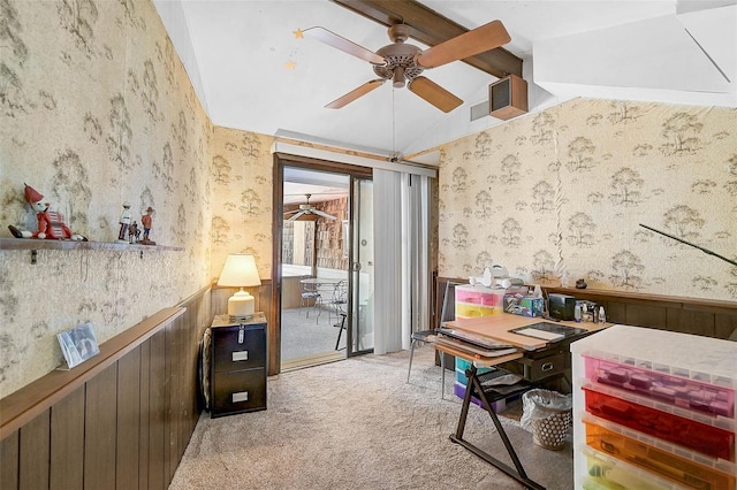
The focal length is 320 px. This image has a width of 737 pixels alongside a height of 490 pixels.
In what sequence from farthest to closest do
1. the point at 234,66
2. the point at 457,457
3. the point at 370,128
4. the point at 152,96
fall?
1. the point at 370,128
2. the point at 234,66
3. the point at 457,457
4. the point at 152,96

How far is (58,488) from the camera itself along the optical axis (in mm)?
738

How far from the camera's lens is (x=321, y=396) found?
2762 millimetres

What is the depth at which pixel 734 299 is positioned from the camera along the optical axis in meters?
1.86

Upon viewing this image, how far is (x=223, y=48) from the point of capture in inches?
90.3

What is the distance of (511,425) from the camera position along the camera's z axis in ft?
7.68

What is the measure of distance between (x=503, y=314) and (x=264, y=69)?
8.76ft

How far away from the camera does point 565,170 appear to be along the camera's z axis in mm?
2613

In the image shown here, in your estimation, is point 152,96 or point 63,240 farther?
point 152,96

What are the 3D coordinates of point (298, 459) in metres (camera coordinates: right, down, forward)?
(-0.41, 1.27, 1.92)

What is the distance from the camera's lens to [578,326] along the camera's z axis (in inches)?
85.6

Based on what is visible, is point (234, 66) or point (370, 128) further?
point (370, 128)

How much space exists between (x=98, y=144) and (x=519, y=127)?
303 centimetres

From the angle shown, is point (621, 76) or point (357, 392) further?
point (357, 392)

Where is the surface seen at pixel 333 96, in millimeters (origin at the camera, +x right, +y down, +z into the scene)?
(-321, -1363, 2971)

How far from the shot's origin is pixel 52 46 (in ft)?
2.42

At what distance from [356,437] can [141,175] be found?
196 cm

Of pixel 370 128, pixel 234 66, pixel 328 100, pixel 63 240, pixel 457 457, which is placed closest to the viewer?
pixel 63 240

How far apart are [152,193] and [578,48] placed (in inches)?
110

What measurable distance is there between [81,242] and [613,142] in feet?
9.82

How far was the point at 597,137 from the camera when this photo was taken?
2.43 metres

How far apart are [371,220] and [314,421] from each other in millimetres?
2267

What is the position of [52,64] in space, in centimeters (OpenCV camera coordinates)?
(-72, -41, 74)
